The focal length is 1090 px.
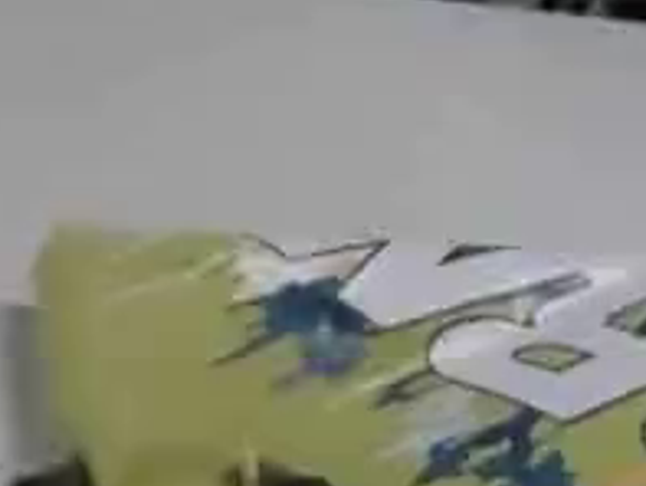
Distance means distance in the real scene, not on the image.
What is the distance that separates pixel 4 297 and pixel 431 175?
18.1 centimetres

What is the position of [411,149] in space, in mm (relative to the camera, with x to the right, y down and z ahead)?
(31, -36, 429)

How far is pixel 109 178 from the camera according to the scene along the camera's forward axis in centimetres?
35.7

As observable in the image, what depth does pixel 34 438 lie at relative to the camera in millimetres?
241

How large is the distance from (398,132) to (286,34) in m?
0.101

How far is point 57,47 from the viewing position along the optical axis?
444 mm

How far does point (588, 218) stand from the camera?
1.324 feet

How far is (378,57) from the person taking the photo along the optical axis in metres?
0.508

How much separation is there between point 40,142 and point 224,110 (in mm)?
83

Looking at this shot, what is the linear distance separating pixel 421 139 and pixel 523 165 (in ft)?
0.127

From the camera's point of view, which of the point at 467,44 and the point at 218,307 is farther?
the point at 467,44

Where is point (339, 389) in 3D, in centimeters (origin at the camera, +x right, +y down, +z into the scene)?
(0.3, 3.6, 27.1)

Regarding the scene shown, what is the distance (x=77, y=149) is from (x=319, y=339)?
0.132m

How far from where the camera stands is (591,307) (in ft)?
1.043

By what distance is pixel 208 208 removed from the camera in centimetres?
35.1

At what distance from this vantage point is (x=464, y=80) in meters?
0.505

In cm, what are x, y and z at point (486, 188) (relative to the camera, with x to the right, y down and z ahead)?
(5.6, -2.0, 40.9)

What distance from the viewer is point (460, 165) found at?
423mm

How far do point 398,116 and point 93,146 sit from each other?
13.6 cm
